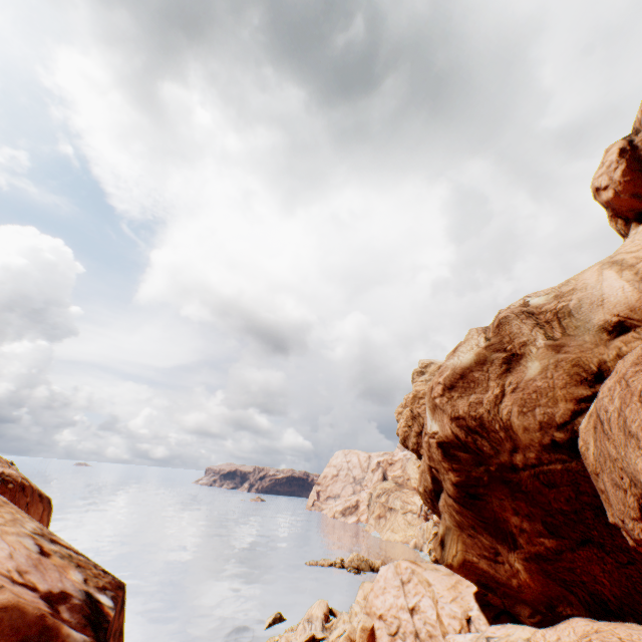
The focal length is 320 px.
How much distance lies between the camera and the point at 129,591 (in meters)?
43.9

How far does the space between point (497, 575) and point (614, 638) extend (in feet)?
19.4

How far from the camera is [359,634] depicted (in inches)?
973

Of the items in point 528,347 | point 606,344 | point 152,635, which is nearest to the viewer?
point 606,344

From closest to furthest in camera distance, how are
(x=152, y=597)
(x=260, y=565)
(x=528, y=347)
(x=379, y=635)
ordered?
(x=528, y=347) → (x=379, y=635) → (x=152, y=597) → (x=260, y=565)

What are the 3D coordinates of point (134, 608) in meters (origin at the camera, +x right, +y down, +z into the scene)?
(-22.79, 35.20, 39.31)

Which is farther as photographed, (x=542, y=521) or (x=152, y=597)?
(x=152, y=597)

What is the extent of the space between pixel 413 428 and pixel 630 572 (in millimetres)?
45933

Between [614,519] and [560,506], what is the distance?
3.39 m

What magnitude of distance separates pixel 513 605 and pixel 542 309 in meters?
15.7

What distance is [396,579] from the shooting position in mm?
25938

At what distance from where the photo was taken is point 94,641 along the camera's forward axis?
5488 mm

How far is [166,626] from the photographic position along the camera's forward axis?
1410 inches

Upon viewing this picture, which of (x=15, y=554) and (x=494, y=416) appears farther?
(x=494, y=416)

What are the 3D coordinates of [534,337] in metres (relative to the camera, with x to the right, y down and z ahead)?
(10.10, 0.78, 15.21)

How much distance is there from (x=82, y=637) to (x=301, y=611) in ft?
165

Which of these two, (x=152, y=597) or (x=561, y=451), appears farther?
(x=152, y=597)

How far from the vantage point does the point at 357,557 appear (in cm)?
6400

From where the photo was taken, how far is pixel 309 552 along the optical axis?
72.8 meters

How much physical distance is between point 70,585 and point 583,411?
17.5 meters

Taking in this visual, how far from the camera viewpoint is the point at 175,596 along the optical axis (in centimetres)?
4366

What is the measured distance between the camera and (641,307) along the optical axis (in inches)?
486

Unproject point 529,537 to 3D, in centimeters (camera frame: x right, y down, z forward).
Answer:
(1021, 1060, 1574)
